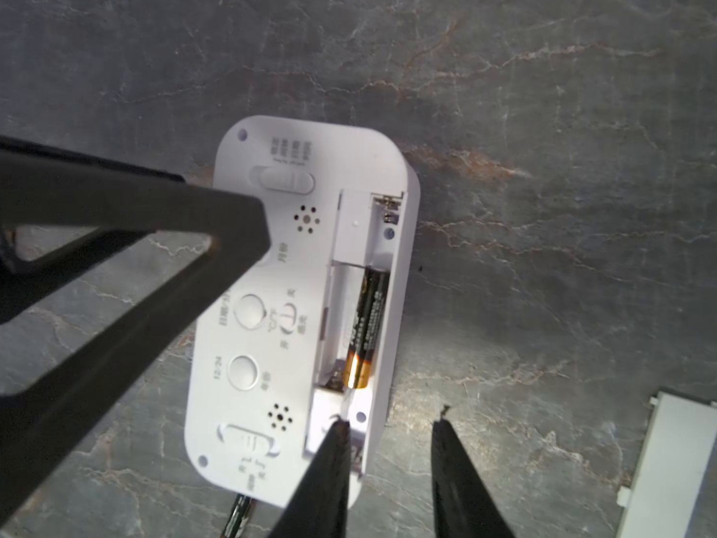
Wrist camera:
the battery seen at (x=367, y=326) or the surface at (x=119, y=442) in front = battery seen at (x=367, y=326)
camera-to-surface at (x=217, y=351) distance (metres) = 0.134
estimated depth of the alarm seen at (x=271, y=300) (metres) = 0.127
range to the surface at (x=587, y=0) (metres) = 0.130
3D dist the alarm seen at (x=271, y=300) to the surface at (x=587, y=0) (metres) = 0.178
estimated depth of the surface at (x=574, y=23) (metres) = 0.132
